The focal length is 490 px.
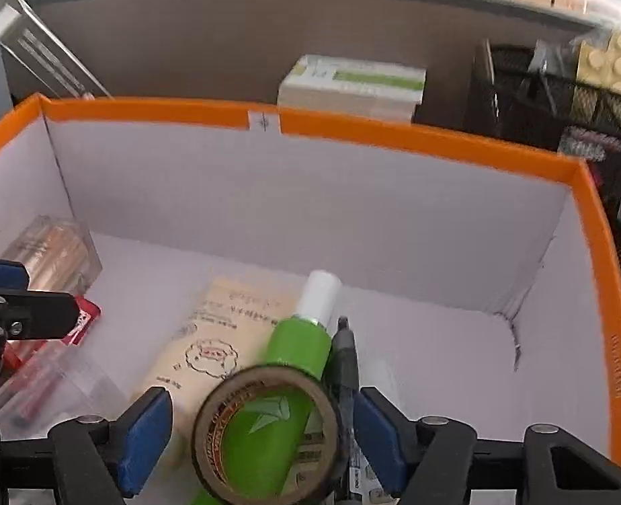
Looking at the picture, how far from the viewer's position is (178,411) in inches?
7.11

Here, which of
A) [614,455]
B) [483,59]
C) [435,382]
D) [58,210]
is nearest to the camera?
[614,455]

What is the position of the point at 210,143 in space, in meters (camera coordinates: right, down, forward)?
(-0.048, -0.053, 0.237)

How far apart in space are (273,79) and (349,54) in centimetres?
6.4

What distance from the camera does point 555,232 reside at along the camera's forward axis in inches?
8.38

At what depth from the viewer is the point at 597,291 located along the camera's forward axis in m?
0.154

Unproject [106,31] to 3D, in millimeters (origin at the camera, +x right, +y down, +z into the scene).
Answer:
(-171, -194, 378)

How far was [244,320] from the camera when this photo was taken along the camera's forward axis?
0.760 ft

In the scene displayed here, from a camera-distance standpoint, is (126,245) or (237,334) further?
(126,245)

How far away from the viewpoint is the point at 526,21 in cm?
29.4

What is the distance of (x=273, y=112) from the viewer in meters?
0.218

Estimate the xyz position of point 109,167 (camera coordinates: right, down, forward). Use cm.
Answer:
(-11.2, -4.9, 26.4)

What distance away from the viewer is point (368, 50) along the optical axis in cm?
34.2

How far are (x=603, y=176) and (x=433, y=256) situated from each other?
0.387 ft

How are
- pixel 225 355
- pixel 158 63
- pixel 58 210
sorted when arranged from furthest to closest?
pixel 158 63, pixel 58 210, pixel 225 355

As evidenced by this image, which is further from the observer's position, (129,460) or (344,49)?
(344,49)

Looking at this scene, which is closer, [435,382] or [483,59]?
[435,382]

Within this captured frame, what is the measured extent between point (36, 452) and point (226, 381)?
0.096 metres

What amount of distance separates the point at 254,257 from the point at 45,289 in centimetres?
11.8

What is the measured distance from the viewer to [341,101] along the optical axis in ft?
1.056

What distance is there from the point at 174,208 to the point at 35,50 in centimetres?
16.5

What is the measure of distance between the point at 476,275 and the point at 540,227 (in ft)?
0.146

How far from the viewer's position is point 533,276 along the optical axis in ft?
0.769
